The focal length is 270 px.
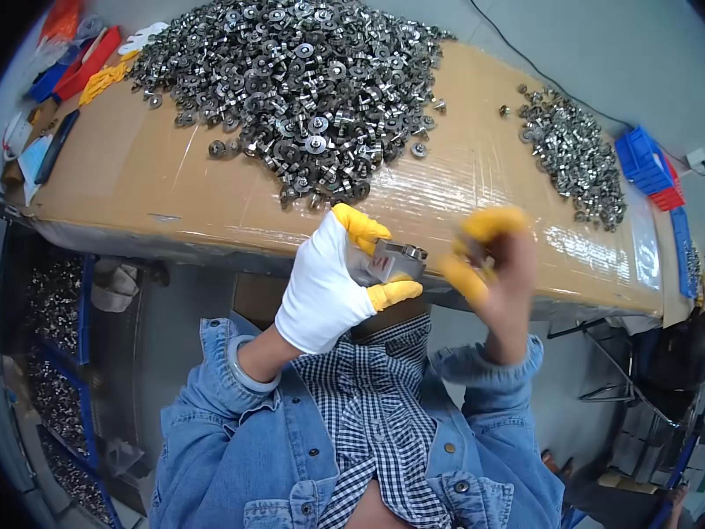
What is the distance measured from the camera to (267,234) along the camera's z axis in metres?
0.28

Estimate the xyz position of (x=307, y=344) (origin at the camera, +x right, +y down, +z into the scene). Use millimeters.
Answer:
(-38, 66, 219)

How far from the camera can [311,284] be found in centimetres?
20.9

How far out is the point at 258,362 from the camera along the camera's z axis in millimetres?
241

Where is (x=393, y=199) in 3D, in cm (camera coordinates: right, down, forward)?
(4.7, -7.5, 30.6)

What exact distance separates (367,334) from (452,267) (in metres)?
0.34

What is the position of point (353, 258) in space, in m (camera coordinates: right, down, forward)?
(0.001, -0.005, 0.241)

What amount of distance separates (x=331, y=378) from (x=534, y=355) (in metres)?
0.28

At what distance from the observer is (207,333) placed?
0.938 feet

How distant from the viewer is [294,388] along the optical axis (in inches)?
12.01

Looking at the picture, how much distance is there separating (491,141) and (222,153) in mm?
373

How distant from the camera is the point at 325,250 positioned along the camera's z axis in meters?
0.20

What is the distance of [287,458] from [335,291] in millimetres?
163

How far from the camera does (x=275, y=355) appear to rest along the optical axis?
0.23m

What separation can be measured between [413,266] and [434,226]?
4.29 inches

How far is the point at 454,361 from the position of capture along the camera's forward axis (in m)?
0.34

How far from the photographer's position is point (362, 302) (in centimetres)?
21.0

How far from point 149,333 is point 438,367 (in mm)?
1090
